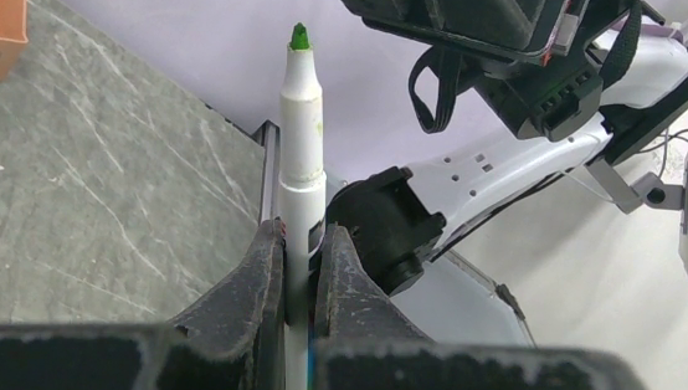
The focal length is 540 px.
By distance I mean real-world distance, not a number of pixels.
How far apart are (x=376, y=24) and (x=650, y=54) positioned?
319 mm

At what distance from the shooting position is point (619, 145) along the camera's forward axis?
485mm

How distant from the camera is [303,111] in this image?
0.328ft

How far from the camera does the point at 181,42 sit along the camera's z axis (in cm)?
62.8

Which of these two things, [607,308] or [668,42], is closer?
[668,42]

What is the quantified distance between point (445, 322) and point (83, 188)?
480 mm

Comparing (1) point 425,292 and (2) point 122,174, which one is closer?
(2) point 122,174

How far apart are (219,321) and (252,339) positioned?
12mm

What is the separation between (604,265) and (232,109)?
2.981ft

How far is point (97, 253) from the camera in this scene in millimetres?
365

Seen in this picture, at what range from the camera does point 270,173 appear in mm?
615

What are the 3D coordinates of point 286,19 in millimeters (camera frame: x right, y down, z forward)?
(-68, -207, 623)

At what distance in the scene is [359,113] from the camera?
70.4 centimetres

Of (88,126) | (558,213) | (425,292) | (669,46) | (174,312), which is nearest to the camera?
(174,312)

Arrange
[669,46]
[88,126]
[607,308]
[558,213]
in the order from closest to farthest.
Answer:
[669,46] → [88,126] → [558,213] → [607,308]

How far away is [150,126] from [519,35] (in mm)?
442

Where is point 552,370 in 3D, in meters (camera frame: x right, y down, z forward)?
(0.013, 0.011, 0.034)

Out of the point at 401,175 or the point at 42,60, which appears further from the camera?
the point at 42,60

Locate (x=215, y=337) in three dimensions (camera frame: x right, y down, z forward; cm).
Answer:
(-1.7, 1.9, 7.3)

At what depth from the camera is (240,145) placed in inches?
24.06

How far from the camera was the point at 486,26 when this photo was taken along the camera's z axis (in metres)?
0.130

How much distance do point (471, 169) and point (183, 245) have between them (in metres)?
0.242

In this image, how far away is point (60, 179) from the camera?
38.3cm
